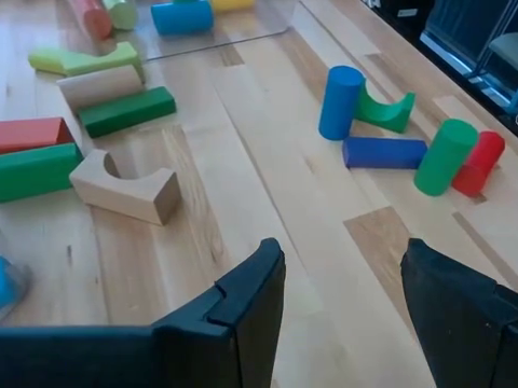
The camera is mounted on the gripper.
The real-world width of the blue cylinder @ x=345, y=79 is close to 29 mm.
The green bar @ x=15, y=176 is at a depth of 229 mm.
The green cylinder @ x=455, y=138 measures 28 mm across.
The actual length of the blue cylinder @ x=345, y=79 is close to 64 mm.
